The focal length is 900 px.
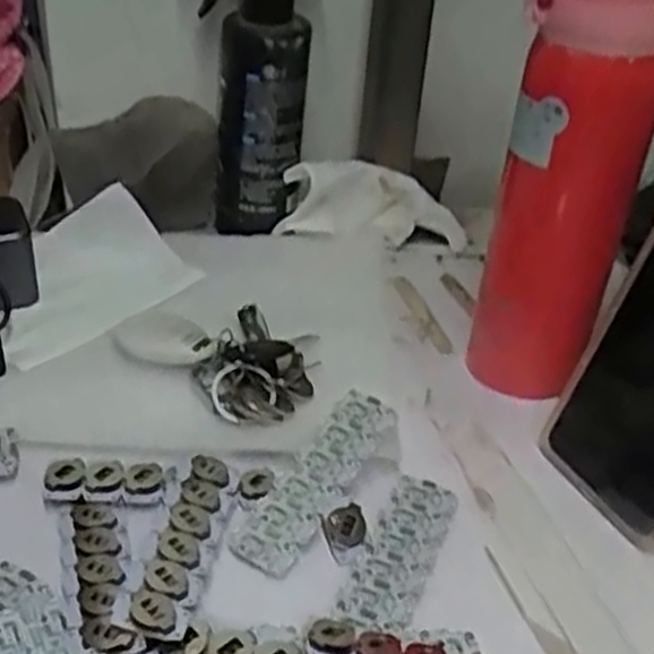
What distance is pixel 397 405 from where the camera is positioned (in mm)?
492

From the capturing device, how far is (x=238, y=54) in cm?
58.6

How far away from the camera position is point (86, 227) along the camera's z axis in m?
0.57

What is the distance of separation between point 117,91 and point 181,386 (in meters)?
0.35

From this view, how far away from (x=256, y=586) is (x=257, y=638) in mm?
30

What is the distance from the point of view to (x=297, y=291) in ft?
1.87

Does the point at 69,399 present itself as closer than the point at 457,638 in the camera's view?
No

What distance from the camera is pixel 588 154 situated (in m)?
0.45

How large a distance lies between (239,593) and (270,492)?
0.06m

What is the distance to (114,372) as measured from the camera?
484 millimetres

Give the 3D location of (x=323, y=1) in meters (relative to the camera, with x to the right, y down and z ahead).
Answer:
(-0.003, -0.208, 0.591)

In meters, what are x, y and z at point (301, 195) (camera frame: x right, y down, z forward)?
(-0.018, -0.090, 0.621)

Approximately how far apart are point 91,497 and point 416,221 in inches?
12.67

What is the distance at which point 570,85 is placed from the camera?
42.8cm

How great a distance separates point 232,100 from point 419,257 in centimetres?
16.7

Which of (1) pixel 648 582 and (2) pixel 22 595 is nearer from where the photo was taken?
(2) pixel 22 595

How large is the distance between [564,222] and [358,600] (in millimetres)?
221

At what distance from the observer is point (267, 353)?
0.48 metres

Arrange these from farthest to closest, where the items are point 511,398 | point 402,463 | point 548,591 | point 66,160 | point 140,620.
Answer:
1. point 66,160
2. point 511,398
3. point 402,463
4. point 548,591
5. point 140,620

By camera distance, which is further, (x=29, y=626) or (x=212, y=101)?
(x=212, y=101)

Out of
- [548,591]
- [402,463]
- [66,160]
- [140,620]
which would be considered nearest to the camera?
[140,620]

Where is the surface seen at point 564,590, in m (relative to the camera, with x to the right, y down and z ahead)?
(0.105, 0.117, 0.401)

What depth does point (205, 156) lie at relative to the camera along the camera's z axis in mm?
630
